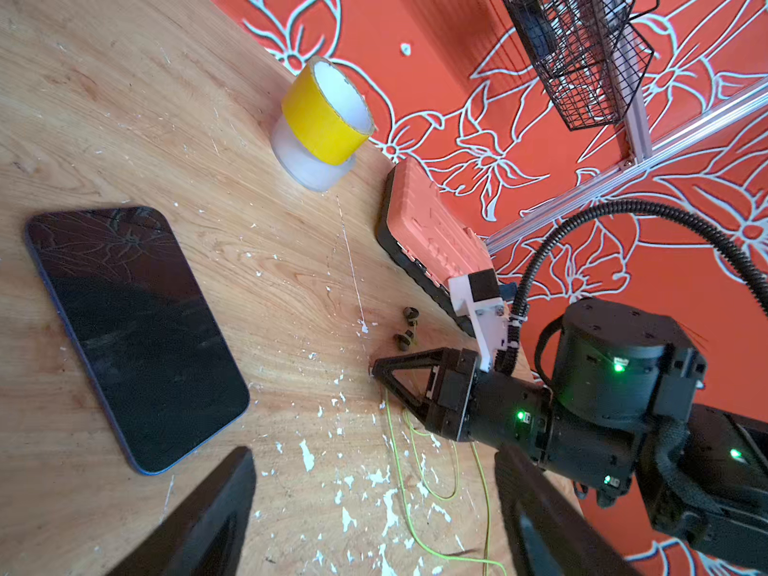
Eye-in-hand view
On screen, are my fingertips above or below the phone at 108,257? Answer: The fingertips appear below the phone at 108,257 in the 2D image.
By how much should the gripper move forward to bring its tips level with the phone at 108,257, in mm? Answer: Approx. 117 millimeters.
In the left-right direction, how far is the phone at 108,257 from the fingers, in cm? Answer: About 15.8 centimeters left, I think.
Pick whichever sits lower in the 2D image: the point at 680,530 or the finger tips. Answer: In the 2D image, the point at 680,530 appears lower than the finger tips.
